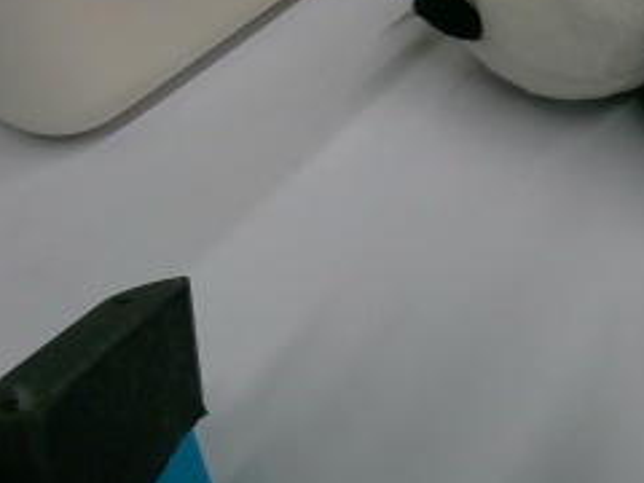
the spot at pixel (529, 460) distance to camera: 6.5 inches.
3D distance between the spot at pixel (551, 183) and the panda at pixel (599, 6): 2.7 inches.
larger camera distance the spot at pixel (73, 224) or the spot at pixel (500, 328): The spot at pixel (73, 224).
